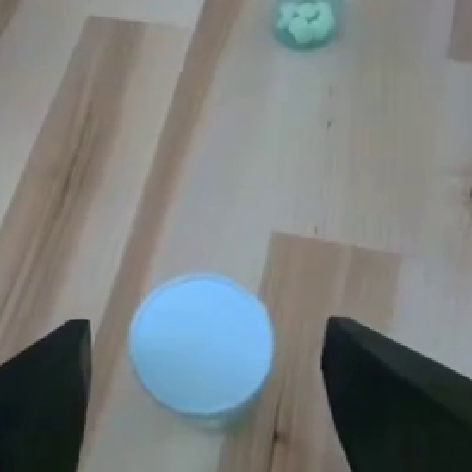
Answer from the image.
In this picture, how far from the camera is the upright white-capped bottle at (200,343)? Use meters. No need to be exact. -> It's roughly 0.10 meters from the lens.
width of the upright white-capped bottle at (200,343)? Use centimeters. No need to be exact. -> Around 3 centimeters across.
